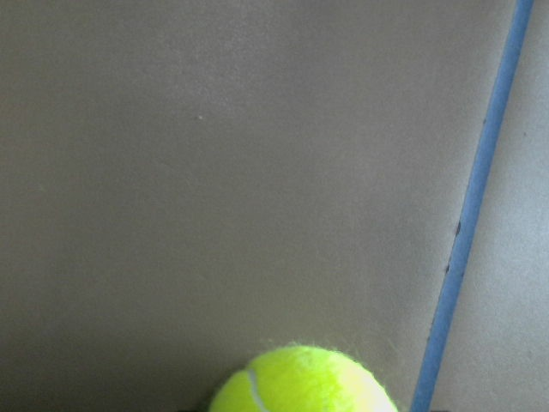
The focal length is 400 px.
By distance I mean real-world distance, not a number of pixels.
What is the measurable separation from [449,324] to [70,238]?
0.580ft

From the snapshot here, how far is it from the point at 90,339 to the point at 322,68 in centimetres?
14.8

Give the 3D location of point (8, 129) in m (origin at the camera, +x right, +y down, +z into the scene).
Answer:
(-0.096, -0.027, 0.141)

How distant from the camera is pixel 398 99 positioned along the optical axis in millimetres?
191

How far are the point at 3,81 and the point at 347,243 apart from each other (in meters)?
0.150

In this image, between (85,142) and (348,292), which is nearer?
(85,142)

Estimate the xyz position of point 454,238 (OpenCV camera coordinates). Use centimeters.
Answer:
(9.0, 1.7, 19.9)

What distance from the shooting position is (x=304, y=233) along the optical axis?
6.87 inches

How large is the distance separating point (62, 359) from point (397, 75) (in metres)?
0.188

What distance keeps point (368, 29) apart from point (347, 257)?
0.107 m

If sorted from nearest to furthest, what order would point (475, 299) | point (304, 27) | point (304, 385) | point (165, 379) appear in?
point (304, 385), point (165, 379), point (304, 27), point (475, 299)

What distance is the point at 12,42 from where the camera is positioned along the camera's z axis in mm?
142

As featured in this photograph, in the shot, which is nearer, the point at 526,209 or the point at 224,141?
the point at 224,141

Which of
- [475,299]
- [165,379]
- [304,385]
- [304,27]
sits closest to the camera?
[304,385]

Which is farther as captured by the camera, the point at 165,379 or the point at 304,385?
the point at 165,379

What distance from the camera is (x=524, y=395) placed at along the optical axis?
0.210 m

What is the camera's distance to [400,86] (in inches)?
7.54

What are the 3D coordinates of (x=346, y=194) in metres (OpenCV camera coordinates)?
(0.033, -0.005, 0.181)

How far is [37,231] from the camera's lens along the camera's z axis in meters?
0.143

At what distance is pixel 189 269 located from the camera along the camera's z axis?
0.159 m

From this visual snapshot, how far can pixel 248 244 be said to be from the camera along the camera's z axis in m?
0.167

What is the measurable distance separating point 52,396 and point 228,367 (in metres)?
0.065

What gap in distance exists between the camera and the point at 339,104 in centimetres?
18.1
